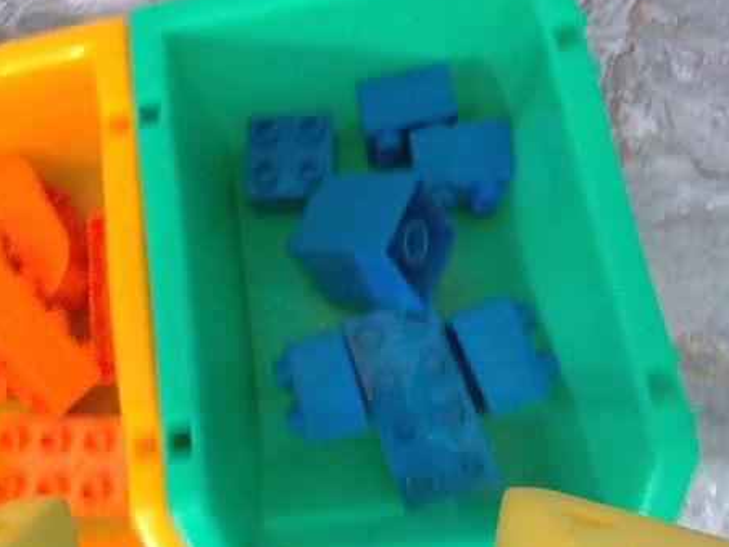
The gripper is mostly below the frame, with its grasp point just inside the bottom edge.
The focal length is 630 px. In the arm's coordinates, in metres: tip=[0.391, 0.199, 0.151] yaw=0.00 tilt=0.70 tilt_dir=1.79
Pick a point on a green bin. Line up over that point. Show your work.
Green bin: at (615, 300)
Going straight down, the gripper lands at: (354, 472)
Error right in the image ~ 0.069 m
Error up in the image ~ 0.042 m
Image right, in the arm's axes = (cos(yaw), sin(yaw)) = (cos(0.00), sin(0.00)) = (1.000, 0.000)
Image up, in the arm's axes = (-sin(yaw), cos(yaw)) = (0.000, 1.000)
Move = error right * image right + error up * image up = 0.069 * (1.000, 0.000) + 0.042 * (0.000, 1.000) = (0.069, 0.042) m
New position = tip + move = (0.391, 0.199) + (0.069, 0.042) = (0.460, 0.241) m
Distance to move = sqrt(0.069**2 + 0.042**2) = 0.081 m
Lined up before moving (within 0.02 m)? 0.081 >= 0.02, so no
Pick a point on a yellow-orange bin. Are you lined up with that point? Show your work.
Yellow-orange bin: at (118, 204)
Going straight down, the gripper lands at: (354, 472)
Error right in the image ~ -0.055 m
Error up in the image ~ 0.075 m
Image right, in the arm's axes = (cos(yaw), sin(yaw)) = (cos(0.00), sin(0.00)) = (1.000, 0.000)
Image up, in the arm's axes = (-sin(yaw), cos(yaw)) = (0.000, 1.000)
Move = error right * image right + error up * image up = -0.055 * (1.000, 0.000) + 0.075 * (0.000, 1.000) = (-0.055, 0.075) m
New position = tip + move = (0.391, 0.199) + (-0.055, 0.075) = (0.336, 0.274) m
Distance to move = sqrt((-0.055)**2 + 0.075**2) = 0.093 m
Lined up (within 0.02 m)? 0.093 >= 0.02, so no
